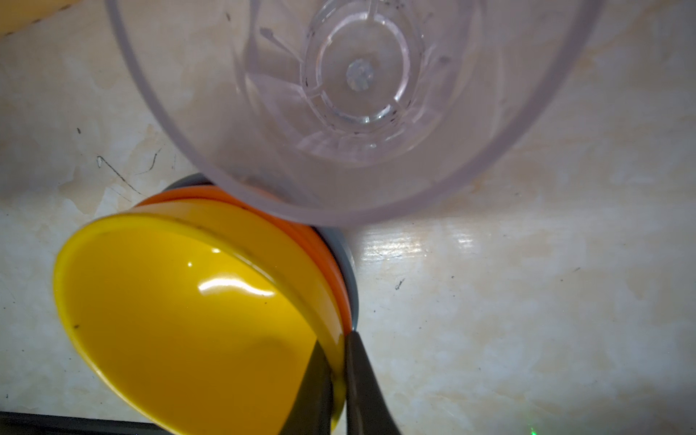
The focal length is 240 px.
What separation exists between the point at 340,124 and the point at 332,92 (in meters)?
0.016

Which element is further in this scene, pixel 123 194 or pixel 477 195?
pixel 123 194

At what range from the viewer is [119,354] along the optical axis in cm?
10.9

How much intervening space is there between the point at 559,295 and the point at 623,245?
1.48 inches

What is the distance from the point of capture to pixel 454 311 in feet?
0.495

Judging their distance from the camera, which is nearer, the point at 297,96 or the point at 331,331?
the point at 331,331

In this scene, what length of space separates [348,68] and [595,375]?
22.1cm

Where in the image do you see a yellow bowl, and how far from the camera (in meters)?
(181,323), 0.124 meters

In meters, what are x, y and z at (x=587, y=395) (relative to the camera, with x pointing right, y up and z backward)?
(0.155, -0.110, -0.152)

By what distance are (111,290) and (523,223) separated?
0.196 m

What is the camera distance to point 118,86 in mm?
147

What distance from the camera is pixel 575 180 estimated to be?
0.120 metres

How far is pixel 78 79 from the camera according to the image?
151mm

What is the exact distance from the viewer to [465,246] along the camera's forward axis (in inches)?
5.44

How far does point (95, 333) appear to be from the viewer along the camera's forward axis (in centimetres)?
10.2

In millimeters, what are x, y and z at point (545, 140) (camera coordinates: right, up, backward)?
(100, 30, -117)

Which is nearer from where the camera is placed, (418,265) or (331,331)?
(331,331)

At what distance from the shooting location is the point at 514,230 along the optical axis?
13.1cm
